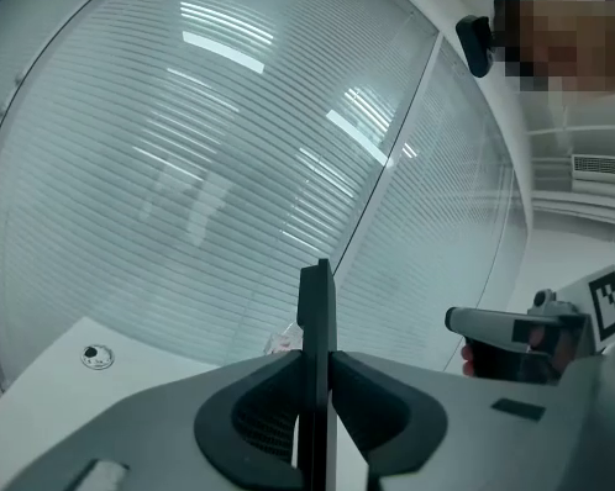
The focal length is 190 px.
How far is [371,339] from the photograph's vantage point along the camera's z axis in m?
0.578

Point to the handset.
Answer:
(315, 305)

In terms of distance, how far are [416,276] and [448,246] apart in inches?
8.74

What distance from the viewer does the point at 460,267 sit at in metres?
0.711

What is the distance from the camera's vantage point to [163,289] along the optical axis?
1.123 feet

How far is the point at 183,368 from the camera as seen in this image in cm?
32.3

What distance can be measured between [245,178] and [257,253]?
0.165m

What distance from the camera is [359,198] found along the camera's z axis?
483mm

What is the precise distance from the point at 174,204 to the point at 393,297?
665 mm

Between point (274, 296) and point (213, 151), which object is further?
point (274, 296)

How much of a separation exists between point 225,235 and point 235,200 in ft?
0.248

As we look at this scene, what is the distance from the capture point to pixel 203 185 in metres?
0.345

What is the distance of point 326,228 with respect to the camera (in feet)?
1.519

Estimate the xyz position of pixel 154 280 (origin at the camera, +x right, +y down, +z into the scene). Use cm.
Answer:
(-32.9, 7.0, 33.3)

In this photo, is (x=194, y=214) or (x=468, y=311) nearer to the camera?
(x=468, y=311)

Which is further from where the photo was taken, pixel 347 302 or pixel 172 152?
pixel 347 302

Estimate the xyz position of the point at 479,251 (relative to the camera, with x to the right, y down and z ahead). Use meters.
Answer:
(0.904, 0.011, 0.770)

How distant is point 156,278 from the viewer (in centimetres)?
33.4
